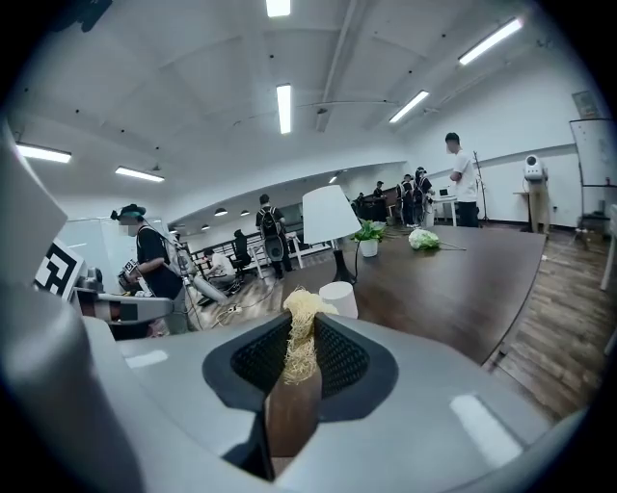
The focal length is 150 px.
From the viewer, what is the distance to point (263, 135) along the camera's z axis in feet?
9.852

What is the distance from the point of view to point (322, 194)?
0.454m

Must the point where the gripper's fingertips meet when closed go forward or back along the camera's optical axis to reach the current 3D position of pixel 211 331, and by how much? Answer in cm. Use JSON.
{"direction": "back", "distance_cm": 4.7}

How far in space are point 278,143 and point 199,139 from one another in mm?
1866

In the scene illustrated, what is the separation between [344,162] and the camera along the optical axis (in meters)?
3.681

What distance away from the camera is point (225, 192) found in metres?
3.320

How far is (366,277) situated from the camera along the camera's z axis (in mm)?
540

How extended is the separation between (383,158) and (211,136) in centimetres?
457.8

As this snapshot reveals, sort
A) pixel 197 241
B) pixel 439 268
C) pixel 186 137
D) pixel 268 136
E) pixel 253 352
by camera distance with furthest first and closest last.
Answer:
pixel 197 241 > pixel 268 136 > pixel 186 137 > pixel 439 268 > pixel 253 352

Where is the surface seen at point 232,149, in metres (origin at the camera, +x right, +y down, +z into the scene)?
(-1.788, -2.289, 3.020)

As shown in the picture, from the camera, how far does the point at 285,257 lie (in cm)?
276.9

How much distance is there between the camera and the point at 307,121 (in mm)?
2997

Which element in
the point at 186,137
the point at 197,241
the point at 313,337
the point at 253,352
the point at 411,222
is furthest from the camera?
the point at 197,241

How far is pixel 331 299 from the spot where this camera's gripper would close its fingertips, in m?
0.223

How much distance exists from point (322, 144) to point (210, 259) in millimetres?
4029

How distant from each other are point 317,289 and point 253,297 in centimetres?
210.5

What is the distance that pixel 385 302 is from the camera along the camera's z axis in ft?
1.187

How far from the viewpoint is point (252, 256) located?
3.533m

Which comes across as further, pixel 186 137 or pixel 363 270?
pixel 186 137

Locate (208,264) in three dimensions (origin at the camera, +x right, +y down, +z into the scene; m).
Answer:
(-2.335, 0.529, 3.129)

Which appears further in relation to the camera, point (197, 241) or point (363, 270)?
point (197, 241)

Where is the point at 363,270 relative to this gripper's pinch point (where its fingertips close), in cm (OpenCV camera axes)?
(26.7, 7.0, 51.0)

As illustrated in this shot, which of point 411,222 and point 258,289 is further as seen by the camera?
point 411,222

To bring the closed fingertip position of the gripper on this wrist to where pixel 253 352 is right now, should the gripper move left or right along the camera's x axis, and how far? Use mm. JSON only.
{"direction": "left", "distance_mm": 19}

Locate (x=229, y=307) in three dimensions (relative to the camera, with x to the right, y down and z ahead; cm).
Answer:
(-121.6, 105.3, 208.3)

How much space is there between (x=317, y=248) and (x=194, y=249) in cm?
411.8

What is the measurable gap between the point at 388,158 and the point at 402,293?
4885 millimetres
